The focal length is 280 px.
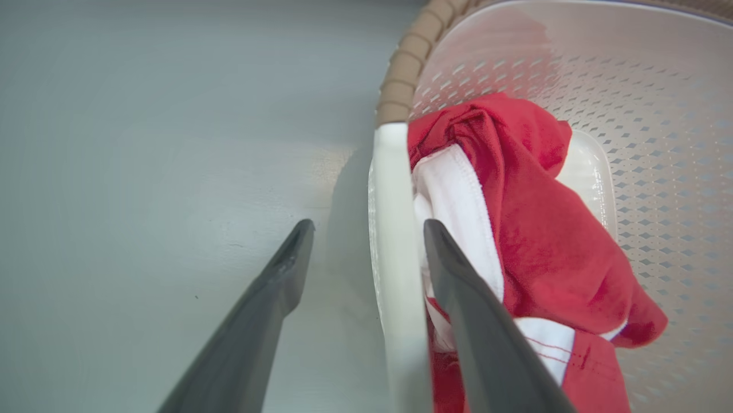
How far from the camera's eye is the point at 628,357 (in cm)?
20.3

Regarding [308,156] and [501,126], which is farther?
[308,156]

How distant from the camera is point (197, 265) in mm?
214

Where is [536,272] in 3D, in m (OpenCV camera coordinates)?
(0.080, 0.026, 0.130)

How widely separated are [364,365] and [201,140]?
222 mm

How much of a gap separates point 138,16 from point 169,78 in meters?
0.055

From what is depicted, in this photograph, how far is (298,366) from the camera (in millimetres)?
223

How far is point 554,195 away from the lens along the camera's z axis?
12.9cm

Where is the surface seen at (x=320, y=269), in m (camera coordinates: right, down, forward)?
(-0.037, 0.042, 0.229)

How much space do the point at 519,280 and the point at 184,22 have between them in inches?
11.77

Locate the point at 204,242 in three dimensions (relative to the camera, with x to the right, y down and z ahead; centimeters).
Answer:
(-12.7, 1.9, 21.7)

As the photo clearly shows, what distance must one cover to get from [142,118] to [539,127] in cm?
27.9

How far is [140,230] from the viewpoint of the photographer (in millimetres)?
209

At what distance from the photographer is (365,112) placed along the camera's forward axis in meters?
0.241

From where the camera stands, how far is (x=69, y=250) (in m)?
0.198

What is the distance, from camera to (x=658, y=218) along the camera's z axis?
23.0cm

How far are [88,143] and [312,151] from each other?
0.170 metres

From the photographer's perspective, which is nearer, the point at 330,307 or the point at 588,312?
the point at 588,312

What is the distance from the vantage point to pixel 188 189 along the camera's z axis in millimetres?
217

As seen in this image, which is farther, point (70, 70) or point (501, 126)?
point (70, 70)

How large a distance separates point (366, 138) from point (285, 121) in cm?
6.9
